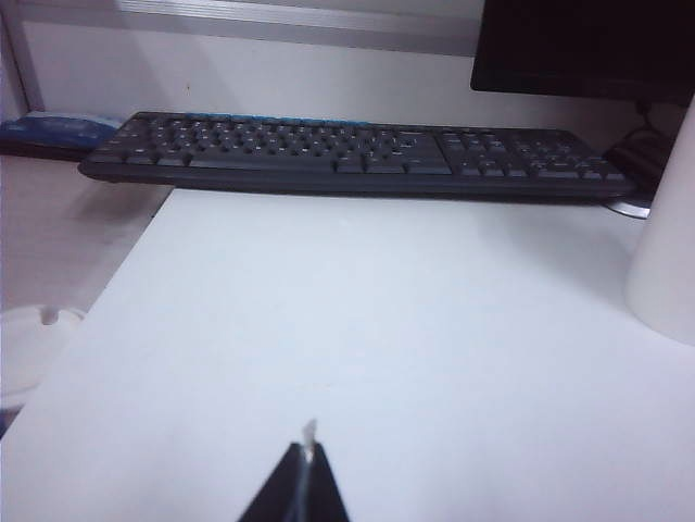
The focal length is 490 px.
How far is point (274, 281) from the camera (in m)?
0.30
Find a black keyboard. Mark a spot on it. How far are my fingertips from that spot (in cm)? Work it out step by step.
Where the fingertips would meet: at (308, 460), depth ≈ 9.5 cm
Black keyboard: at (348, 152), depth ≈ 41.5 cm
Ahead = object depth − fingertip depth = 41.5 − 9.5 = 32.0 cm
Right of the fingertips ≈ 0.2 cm
Down from the fingertips ≈ -13.0 cm
Straight-line distance = √(ahead² + right² + down²) = √(32.0² + 0.2² + (-13.0)²) = 34.5 cm
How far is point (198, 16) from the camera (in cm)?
52.8
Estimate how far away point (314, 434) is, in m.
0.21
